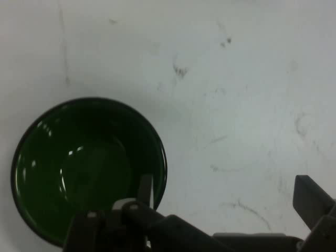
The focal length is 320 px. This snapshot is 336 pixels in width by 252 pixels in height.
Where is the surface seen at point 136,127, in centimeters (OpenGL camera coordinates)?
(-3.6, -0.2, -35.7)

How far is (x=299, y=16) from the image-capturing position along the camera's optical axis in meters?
0.466

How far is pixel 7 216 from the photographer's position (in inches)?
14.02

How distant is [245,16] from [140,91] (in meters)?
0.191

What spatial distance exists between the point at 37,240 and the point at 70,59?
22.0cm

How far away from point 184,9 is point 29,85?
0.232 meters

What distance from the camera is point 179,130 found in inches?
15.86

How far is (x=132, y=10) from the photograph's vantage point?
440 mm

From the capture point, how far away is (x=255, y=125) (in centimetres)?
41.5

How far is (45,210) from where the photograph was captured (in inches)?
13.20

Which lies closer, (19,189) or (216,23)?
(19,189)

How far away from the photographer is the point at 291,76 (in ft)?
1.441

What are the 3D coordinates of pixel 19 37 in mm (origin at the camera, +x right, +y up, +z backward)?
(-191, 113, -412)

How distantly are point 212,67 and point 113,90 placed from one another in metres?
0.136

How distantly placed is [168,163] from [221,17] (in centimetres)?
22.4

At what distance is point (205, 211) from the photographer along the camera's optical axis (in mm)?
380

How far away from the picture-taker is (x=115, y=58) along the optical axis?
1.373 ft

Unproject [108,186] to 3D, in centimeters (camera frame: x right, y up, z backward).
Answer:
(-7.0, -7.1, -37.1)

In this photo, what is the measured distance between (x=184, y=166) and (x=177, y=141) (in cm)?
3.2
